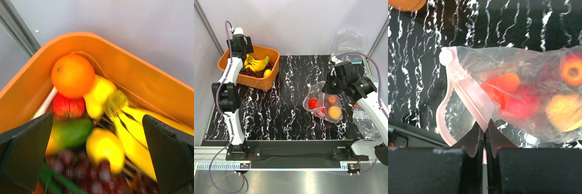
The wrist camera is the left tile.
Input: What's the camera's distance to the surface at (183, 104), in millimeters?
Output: Estimated at 259 millimeters.
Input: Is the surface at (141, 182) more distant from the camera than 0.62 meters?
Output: Nope.
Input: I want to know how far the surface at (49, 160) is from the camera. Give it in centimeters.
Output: 26.0 centimeters, roughly.
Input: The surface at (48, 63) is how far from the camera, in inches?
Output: Roughly 10.7 inches.
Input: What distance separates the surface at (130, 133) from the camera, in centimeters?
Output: The surface at (130, 133) sits about 30.5 centimeters away.
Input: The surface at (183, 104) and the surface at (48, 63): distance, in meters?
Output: Straight line: 0.238 meters.
